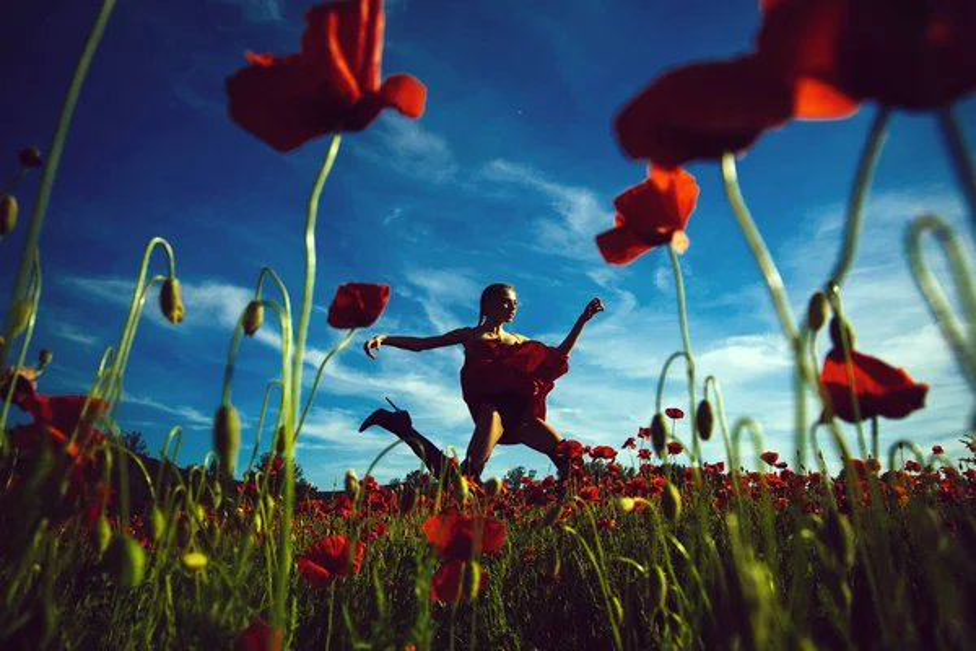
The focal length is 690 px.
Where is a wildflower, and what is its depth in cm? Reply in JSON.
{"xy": [649, 215], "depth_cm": 34.2}
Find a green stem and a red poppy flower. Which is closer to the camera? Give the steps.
Green stem: at (296, 393), depth ≈ 31.7 cm
Red poppy flower: at (703, 111), depth ≈ 19.3 cm
Depths: 19.3 < 31.7
Closer to the camera: red poppy flower
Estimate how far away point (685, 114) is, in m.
0.193
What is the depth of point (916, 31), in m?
0.177
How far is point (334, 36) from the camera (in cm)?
29.1
